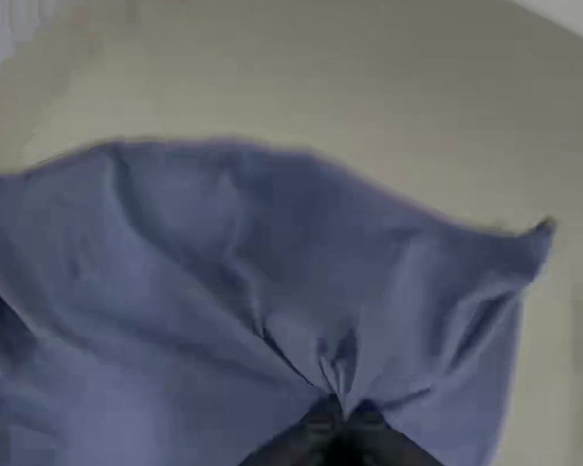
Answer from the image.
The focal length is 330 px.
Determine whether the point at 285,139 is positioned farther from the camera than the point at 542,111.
No
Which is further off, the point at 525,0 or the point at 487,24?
The point at 525,0
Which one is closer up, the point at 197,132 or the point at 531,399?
The point at 531,399
